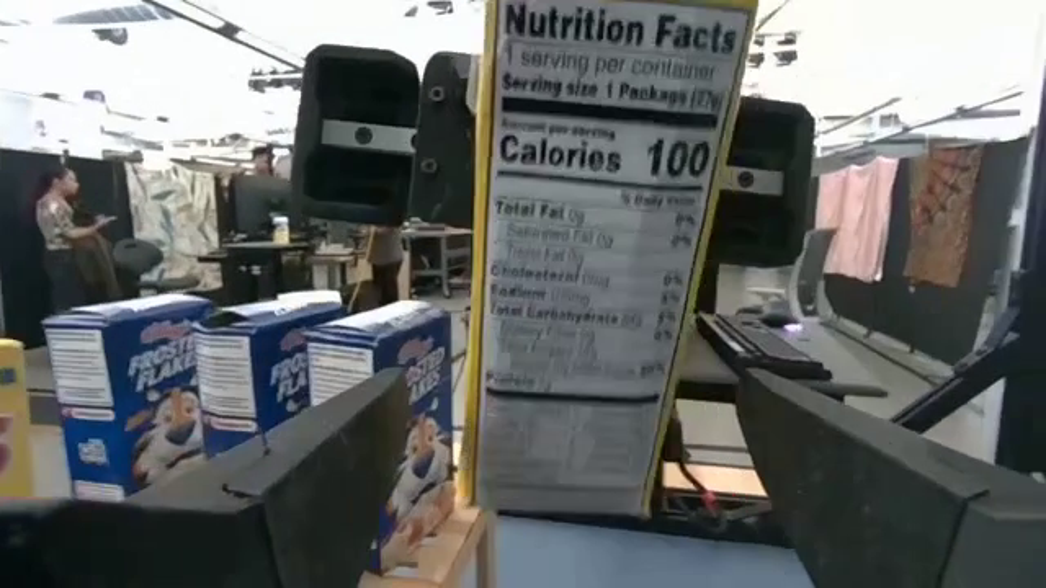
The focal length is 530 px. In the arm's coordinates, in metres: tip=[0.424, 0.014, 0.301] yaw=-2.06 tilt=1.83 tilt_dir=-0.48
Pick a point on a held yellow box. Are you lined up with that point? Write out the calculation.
Held yellow box: pixel (603, 245)
Where the gripper would land if it went straight down: (574, 460)
Error right in the picture ≈ 0.003 m
Error up in the picture ≈ -0.018 m, ignoring height (the point only appears above the landing spot because of the viewpoint)
Picture right, in the arm's axes = (cos(yaw), sin(yaw)) = (cos(-2.06), sin(-2.06)) = (-0.470, -0.883)
Picture up, in the arm's axes = (-sin(yaw), cos(yaw)) = (0.883, -0.470)
Move = error right × picture right + error up × picture up = 0.003 × (-0.470, -0.883) + (-0.018) × (0.883, -0.470) = (-0.017, 0.006) m
New position = tip + move = (0.424, 0.014) + (-0.017, 0.006) = (0.407, 0.020) m
Distance to move = √((-0.017)² + 0.006²) = 0.018 m
Lined up (within 0.02 m)? 0.018 < 0.02, so yes
